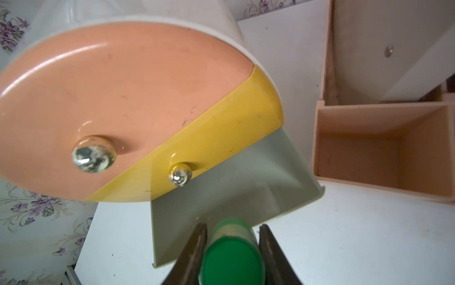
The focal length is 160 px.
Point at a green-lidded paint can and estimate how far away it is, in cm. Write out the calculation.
Location: (231, 256)
Edges: (204, 251), (260, 251)
Size in the image = 260 - 204 = 56 px
Physical size: about 2.5 cm
Depth = focal length * physical size / size in the image = 160 * 2.5 / 56 = 7.1 cm
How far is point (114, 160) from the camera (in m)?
0.102
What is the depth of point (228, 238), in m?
0.074
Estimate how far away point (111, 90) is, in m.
0.078
